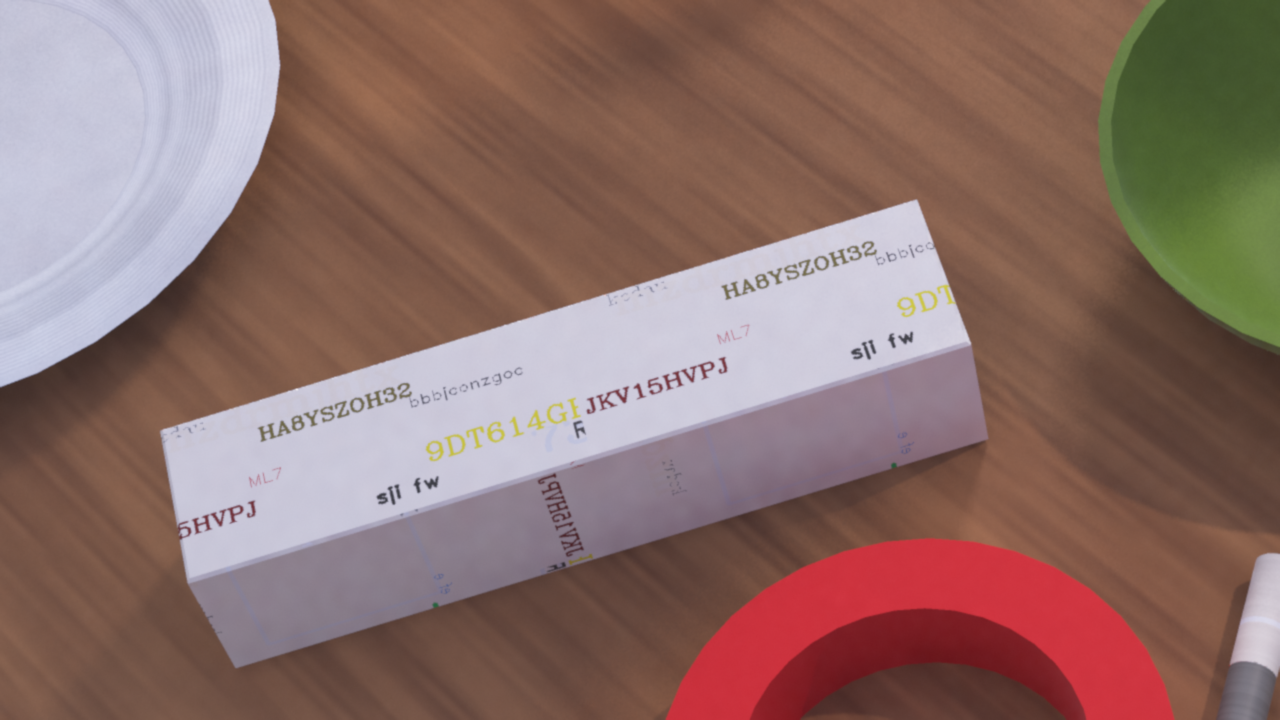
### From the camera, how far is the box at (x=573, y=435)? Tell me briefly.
That's 76.1 cm.

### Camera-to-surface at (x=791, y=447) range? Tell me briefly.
77.1 cm.

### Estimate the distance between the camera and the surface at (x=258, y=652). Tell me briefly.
It's 78.6 cm away.

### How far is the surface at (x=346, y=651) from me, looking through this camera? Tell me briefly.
Its depth is about 78.7 cm.

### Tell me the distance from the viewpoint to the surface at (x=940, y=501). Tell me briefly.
I'd say 78.0 cm.

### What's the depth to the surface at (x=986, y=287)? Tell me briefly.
I'd estimate 81.3 cm.

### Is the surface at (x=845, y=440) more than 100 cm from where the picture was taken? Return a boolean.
false

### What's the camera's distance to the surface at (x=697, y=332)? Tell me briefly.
Roughly 77.1 cm from the viewpoint.

